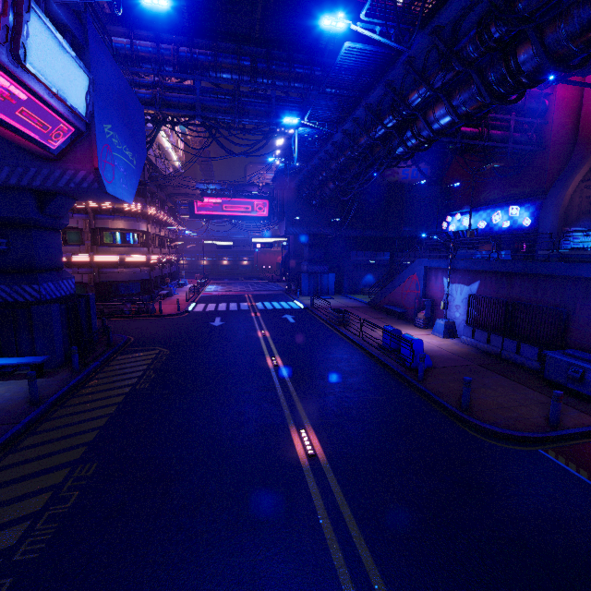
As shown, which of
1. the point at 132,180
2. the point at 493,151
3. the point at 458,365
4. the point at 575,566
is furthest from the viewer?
the point at 493,151

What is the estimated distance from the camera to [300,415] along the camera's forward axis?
943cm

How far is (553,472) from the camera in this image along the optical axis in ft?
23.1

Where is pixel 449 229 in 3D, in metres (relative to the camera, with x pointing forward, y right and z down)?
(36.00, 18.73, -8.04)

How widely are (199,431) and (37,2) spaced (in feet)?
43.2

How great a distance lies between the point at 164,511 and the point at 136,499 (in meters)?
0.77

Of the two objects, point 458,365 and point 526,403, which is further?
point 458,365

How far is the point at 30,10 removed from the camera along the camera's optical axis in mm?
7281

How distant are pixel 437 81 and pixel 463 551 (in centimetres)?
1394

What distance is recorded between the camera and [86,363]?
41.8 ft

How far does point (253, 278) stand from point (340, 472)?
56.4 m

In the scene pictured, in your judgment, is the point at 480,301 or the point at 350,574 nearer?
the point at 350,574

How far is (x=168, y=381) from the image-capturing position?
1177cm

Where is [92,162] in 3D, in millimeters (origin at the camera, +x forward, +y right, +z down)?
(11453, -7856, -5136)

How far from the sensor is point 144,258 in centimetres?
2795

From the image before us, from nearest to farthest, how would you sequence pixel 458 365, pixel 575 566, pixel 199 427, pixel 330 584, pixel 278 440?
pixel 330 584 < pixel 575 566 < pixel 278 440 < pixel 199 427 < pixel 458 365

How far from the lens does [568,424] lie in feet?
28.6

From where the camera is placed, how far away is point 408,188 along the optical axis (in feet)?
116

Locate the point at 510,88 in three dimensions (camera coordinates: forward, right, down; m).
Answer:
(9.73, 7.07, -6.83)

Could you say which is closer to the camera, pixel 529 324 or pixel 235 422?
pixel 235 422

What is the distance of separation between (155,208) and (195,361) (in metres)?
21.7

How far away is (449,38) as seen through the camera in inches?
394

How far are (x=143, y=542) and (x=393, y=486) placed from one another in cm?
506
